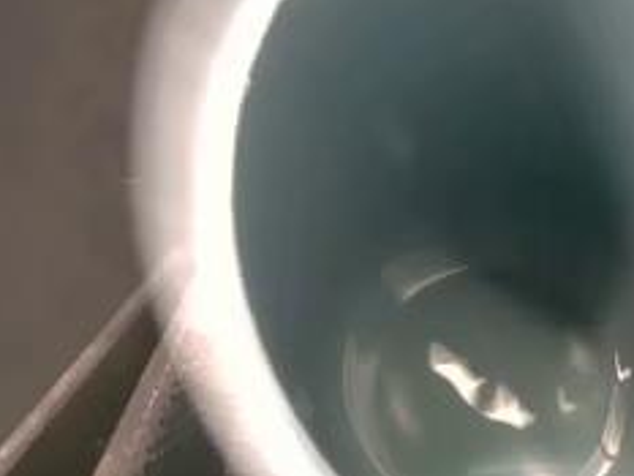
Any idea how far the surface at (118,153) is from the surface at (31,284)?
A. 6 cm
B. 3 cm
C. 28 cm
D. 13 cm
B. 3 cm

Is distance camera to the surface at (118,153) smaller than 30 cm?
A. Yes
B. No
A. Yes

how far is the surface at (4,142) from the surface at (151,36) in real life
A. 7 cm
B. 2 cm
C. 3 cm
C. 3 cm

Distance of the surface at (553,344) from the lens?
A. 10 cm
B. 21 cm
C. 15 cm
C. 15 cm

